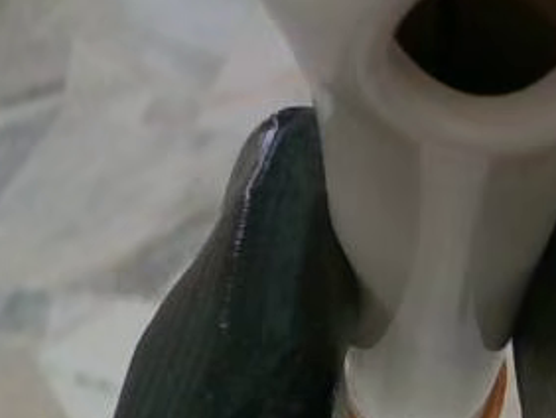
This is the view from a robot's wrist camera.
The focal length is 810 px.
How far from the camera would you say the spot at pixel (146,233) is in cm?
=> 116.3 centimeters
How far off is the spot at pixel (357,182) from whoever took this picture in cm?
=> 6.6 centimeters
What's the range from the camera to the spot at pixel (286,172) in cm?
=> 8.0 centimeters
